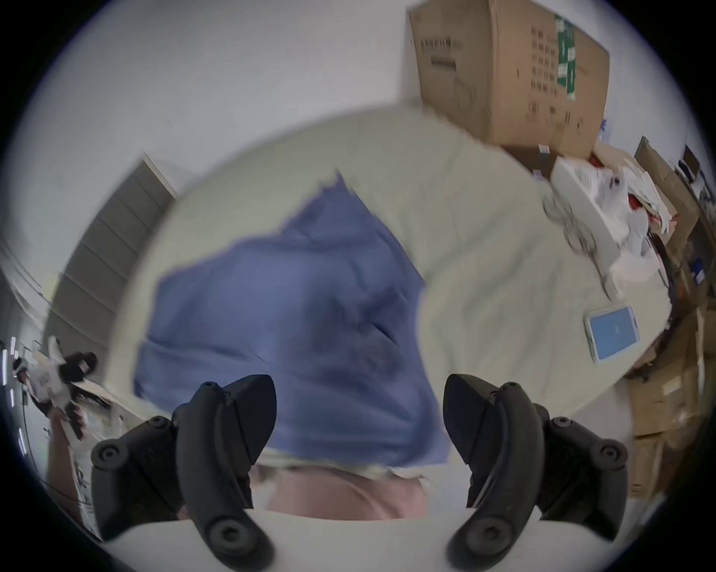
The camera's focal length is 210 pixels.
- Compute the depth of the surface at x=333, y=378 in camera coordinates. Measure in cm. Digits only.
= 23.9
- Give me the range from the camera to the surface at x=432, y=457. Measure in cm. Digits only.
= 17.2
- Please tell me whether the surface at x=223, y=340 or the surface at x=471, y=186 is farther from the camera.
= surface at x=471, y=186
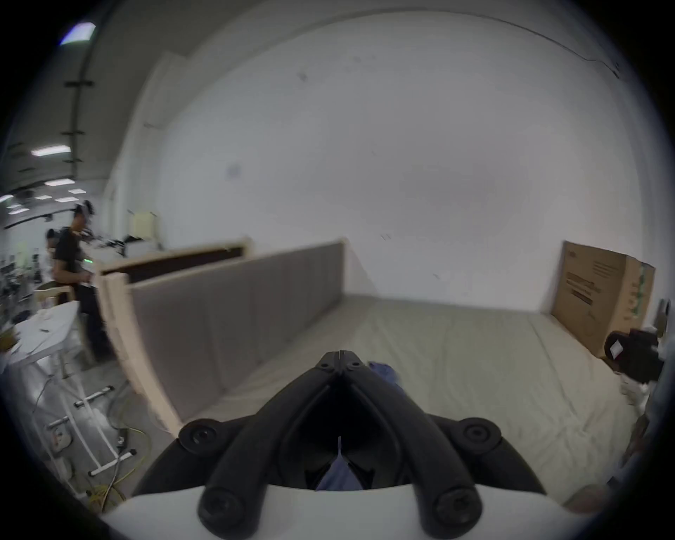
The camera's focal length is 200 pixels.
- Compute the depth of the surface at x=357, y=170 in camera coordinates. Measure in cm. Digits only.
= 118.0
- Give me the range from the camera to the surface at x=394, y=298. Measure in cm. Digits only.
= 125.3
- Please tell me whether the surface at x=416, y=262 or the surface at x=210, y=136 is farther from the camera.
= surface at x=210, y=136
